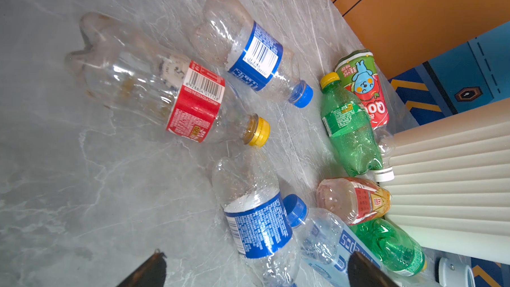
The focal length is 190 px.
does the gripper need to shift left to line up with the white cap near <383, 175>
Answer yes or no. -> No.
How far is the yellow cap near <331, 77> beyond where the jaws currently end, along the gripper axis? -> It's 26.7 cm.
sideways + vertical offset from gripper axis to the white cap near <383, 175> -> To center the white cap near <383, 175> on the tool axis, the gripper moves 21.8 cm to the right and 8.5 cm down.
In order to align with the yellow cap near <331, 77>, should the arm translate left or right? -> Going by the photo, right.
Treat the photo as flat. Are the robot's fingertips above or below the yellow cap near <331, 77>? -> The robot's fingertips appear below the yellow cap near <331, 77> in the photo.
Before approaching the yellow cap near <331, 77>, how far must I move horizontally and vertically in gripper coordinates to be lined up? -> You'd move 12.4 cm to the right and 5.5 cm up.
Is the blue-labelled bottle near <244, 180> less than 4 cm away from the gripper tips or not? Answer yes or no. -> No.
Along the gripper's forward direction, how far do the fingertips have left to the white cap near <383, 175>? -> 21.0 cm.
